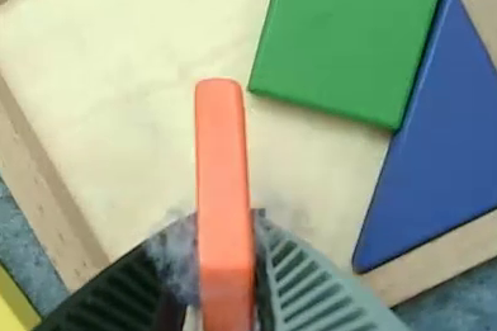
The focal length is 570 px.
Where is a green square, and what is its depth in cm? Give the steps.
Pixel: (350, 13)
Endpoints: (269, 11), (422, 51)
Size in the image = √((422 - 269)² + (51 - 11)²) = 158 px
Physical size ≈ 3.4 cm
Depth = focal length · physical size / size in the image = 570 · 3.4 / 158 = 12.3 cm
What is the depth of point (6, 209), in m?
0.144
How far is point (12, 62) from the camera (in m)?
0.137
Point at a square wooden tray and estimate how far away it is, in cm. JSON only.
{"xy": [71, 27], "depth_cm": 13.4}
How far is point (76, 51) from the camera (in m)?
0.135
